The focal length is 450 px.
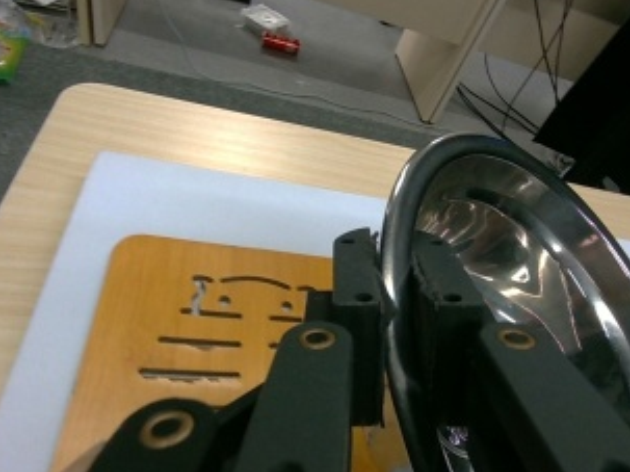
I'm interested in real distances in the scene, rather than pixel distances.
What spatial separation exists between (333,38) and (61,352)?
2.091 meters

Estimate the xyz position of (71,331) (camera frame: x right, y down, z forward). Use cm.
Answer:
(-10.3, 4.1, 20.0)

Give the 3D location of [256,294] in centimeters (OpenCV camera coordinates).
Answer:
(-2.9, 3.0, 23.3)

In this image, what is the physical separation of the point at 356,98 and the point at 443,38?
38.9 cm

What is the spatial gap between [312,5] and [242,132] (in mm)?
2147

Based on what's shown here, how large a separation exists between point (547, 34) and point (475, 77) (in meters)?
0.729

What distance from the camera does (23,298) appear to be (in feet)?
0.737

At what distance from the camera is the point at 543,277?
152 mm

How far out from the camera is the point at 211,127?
0.348m

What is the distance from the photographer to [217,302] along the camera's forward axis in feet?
0.733

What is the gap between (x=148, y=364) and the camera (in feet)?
0.641

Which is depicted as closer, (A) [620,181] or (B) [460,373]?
(B) [460,373]

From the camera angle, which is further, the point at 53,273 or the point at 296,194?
the point at 296,194

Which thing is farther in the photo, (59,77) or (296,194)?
(59,77)

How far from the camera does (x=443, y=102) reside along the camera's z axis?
1.707m

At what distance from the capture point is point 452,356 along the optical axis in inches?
2.92

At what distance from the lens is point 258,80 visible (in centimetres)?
162.6

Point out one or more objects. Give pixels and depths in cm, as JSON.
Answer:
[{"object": "bowl", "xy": [535, 256], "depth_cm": 15.1}, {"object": "trivet", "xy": [181, 319], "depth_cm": 21.4}]
